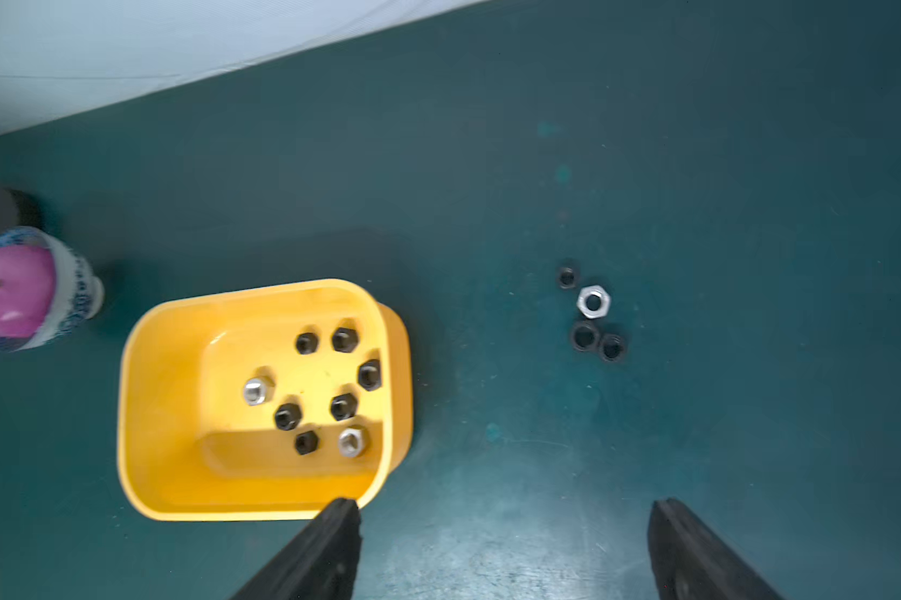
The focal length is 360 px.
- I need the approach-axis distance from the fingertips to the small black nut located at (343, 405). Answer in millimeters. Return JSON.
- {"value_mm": 204}
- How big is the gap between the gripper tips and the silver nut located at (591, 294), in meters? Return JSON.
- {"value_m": 0.233}
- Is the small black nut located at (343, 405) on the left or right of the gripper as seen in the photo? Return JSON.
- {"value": "left"}
